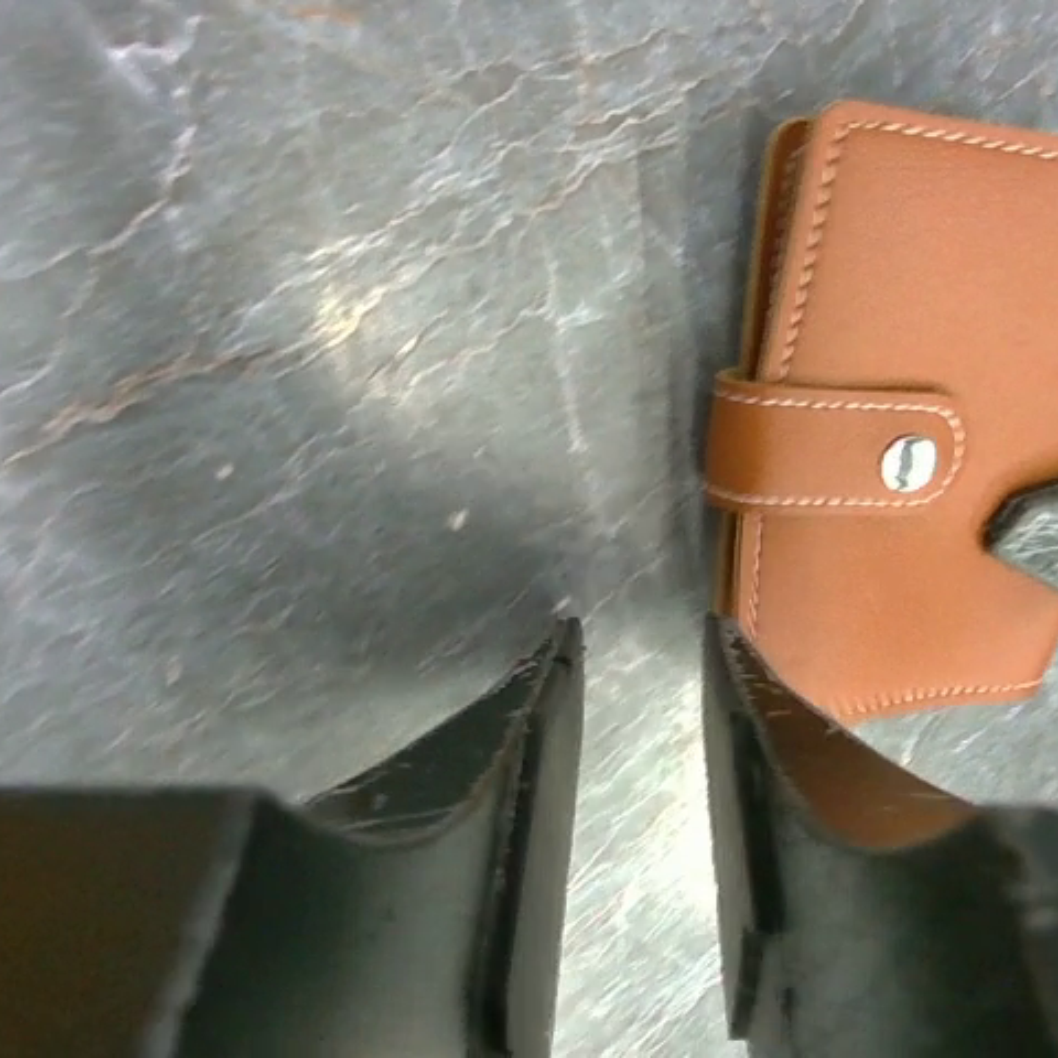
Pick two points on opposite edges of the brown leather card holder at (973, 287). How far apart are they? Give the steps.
Actual size ≈ 10.4 cm
Edges: (878, 714), (1012, 129)
Size in pixels = sqrt((1012 - 878)^2 + (714 - 129)^2) = 600 px
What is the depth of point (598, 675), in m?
0.159
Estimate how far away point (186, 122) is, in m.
0.099
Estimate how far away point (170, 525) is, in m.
0.111
